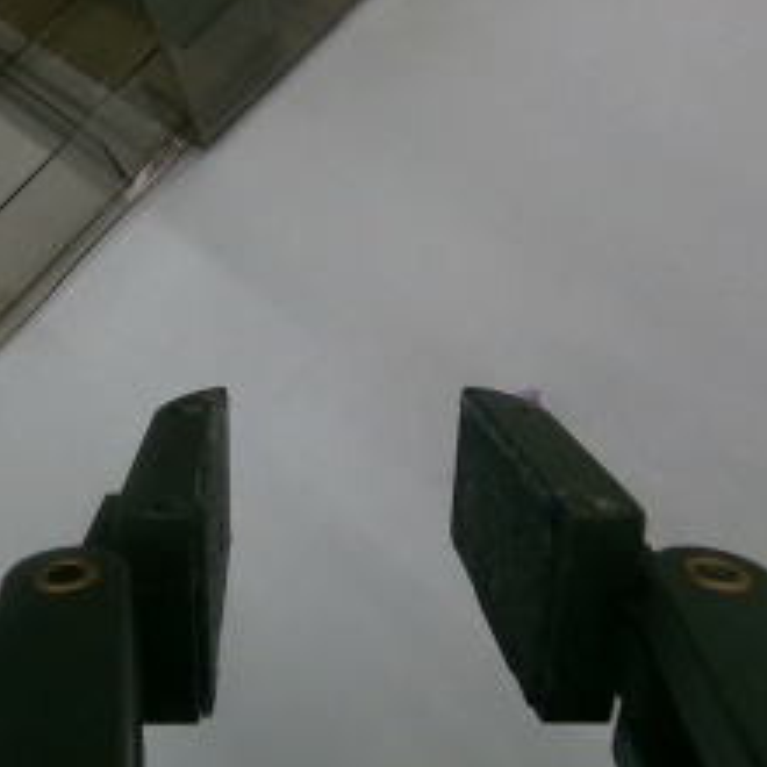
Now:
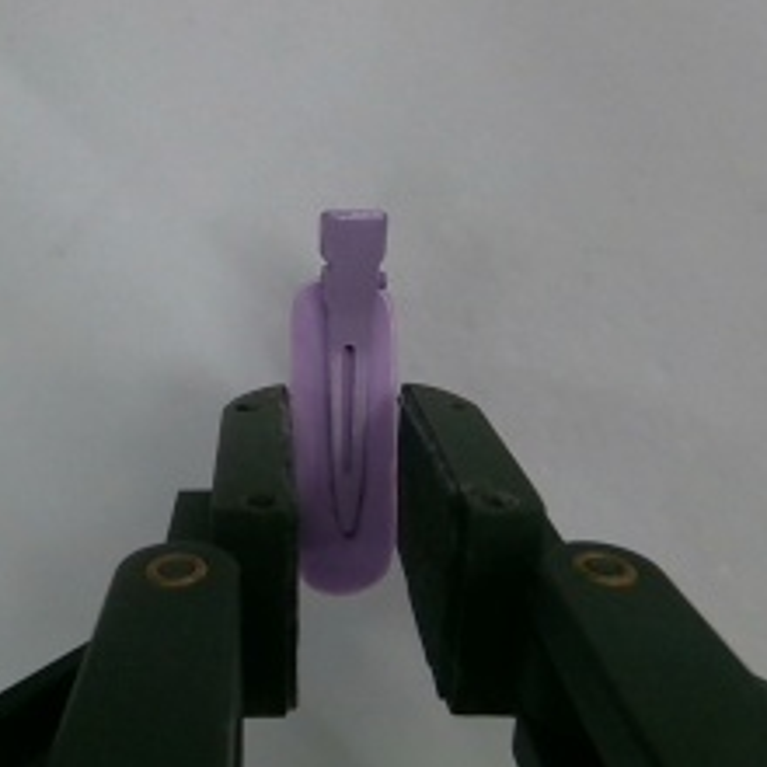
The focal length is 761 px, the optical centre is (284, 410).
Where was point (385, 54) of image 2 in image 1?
[499, 256]
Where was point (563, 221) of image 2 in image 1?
[645, 349]
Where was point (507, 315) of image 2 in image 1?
[613, 416]
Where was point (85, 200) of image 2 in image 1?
[299, 362]
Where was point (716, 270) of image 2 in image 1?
out of view
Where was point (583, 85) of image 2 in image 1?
[644, 262]
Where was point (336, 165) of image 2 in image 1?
[473, 327]
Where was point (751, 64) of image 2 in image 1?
[765, 238]
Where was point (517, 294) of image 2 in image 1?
[619, 401]
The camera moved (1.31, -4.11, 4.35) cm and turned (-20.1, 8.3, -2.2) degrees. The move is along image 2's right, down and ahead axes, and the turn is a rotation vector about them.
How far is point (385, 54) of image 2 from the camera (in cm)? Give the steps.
Match in image 1: (499, 256)
Lens distortion: small
Without the rotation = (499, 256) rotated by (20.1, -8.3, 2.2) degrees = (417, -38)
Parallax in y = -38 - 54 = -92 px
Pixels from centre = -38 - 410 = -448 px
Depth = (focal length × move down - pixels from centre × move ahead) / parallax = (761 × (-4.11) - (-448) × 4.35) / (-92) = (-3127.71 - (-1948.8)) / (-92) = -1178.91 / (-92) = 12.8 cm
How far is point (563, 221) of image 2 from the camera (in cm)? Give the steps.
Match in image 1: (645, 349)
Lens distortion: small
Without the rotation = (645, 349) rotated by (20.1, -8.3, 2.2) degrees = (550, 85)
Parallax in y = 85 - 221 = -136 px
Pixels from centre = 85 - 410 = -325 px
Depth = (focal length × move down - pixels from centre × move ahead) / parallax = (761 × (-4.11) - (-325) × 4.35) / (-136) = (-3127.71 - (-1413.75)) / (-136) = -1713.96 / (-136) = 12.6 cm
